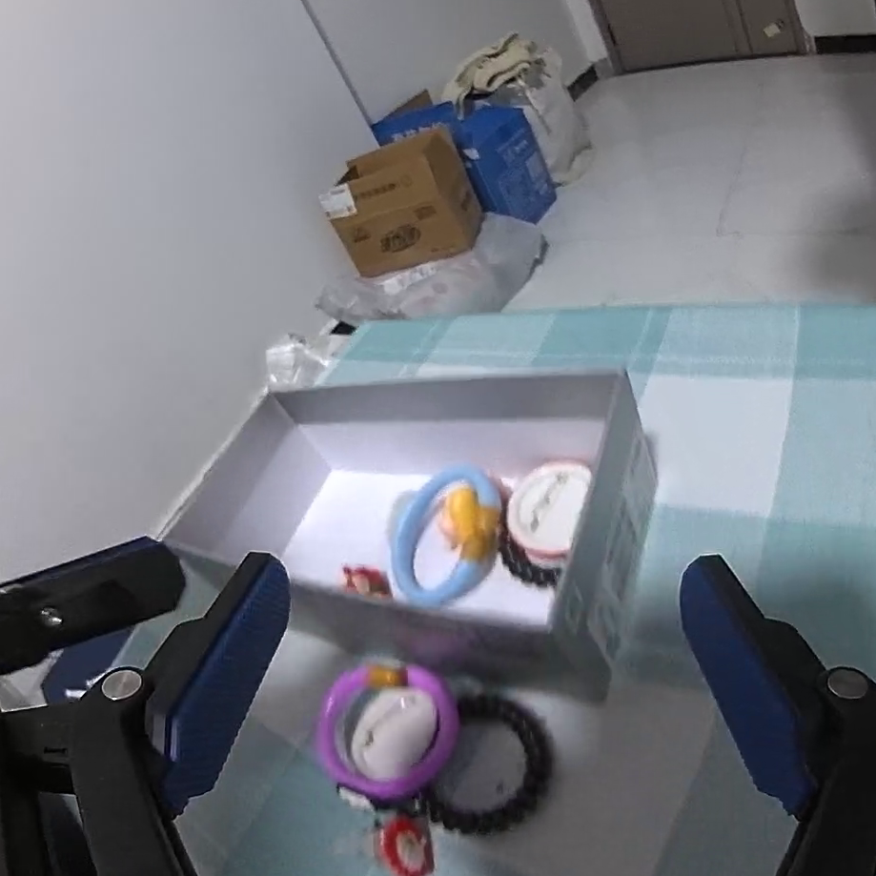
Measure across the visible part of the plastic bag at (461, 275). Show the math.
True size ~ 43.3 cm
Edges: (355, 323), (543, 240)
Size in the image = sqrt((543 - 355)**2 + (323 - 240)**2) = 206 px
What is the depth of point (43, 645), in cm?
9.9
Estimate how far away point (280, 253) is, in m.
1.126
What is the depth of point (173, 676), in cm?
6.9
